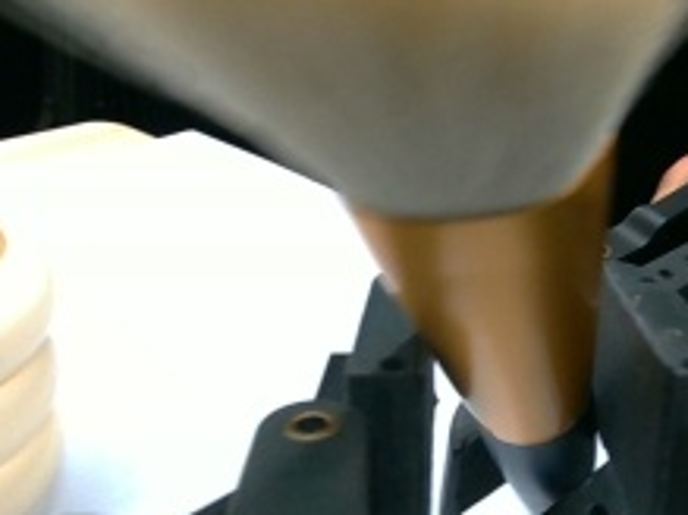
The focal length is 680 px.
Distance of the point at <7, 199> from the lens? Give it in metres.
around 0.472m
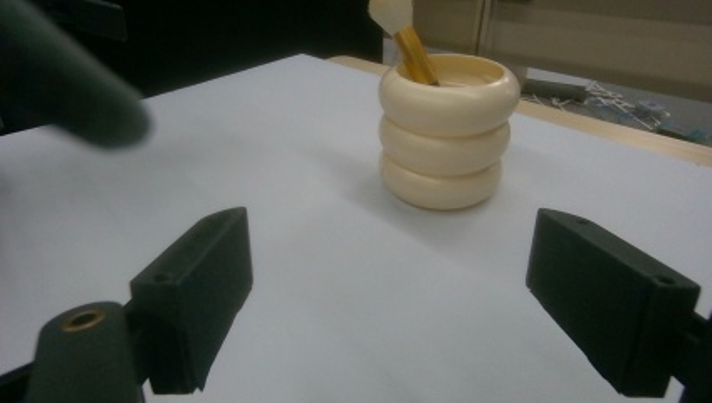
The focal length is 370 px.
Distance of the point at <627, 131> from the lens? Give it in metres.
around 0.438m
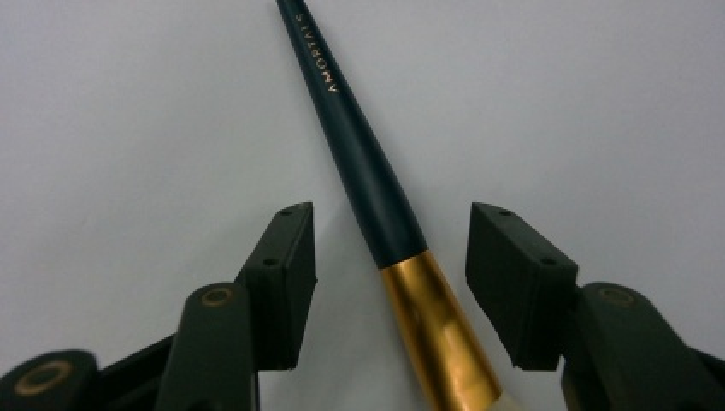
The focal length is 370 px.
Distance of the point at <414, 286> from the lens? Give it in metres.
around 0.105m
